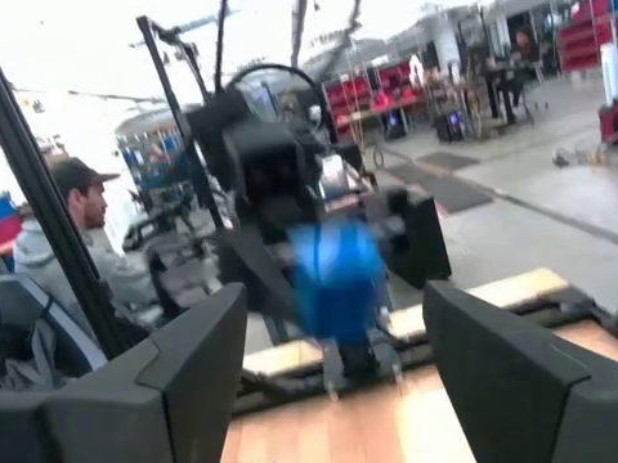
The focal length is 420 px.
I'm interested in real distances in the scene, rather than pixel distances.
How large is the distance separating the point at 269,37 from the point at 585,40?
4.098 meters

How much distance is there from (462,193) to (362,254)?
13.575 feet

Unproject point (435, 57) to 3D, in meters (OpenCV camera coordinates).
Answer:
(1.700, -2.341, 5.568)

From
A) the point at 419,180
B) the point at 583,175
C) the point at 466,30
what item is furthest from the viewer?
the point at 466,30

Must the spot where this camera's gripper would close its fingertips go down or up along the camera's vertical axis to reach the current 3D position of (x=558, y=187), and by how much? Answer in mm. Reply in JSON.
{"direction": "up", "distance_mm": 388}

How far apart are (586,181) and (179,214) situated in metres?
3.225

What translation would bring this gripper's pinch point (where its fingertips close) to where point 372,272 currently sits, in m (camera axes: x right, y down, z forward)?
(0.021, 0.002, 0.088)

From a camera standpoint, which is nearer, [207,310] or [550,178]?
[207,310]

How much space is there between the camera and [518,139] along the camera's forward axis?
539.4 centimetres

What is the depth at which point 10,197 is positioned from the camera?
11.412 ft

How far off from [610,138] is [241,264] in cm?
466.1

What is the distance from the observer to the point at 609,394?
0.058 m

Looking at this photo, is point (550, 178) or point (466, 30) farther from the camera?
point (466, 30)

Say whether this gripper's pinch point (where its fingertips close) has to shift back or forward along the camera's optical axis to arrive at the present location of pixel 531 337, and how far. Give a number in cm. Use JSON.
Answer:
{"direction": "back", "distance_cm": 3.4}

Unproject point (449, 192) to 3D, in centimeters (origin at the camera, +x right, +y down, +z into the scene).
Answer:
(140.1, -39.2, 415.7)

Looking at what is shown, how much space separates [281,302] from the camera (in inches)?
10.00

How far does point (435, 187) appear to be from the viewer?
451.8 cm

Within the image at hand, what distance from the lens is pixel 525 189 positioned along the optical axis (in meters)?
3.639

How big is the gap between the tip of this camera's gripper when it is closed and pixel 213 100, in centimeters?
26.2

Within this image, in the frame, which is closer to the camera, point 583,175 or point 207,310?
point 207,310

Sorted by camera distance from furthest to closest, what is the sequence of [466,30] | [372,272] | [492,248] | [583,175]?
[466,30], [583,175], [492,248], [372,272]

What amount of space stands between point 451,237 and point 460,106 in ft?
10.798

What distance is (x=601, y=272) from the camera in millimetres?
2170

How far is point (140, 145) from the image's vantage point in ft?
16.625

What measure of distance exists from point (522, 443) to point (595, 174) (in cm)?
419.7

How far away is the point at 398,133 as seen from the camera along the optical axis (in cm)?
589.7

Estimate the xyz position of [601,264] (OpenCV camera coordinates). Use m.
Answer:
(1.565, 0.176, 2.232)
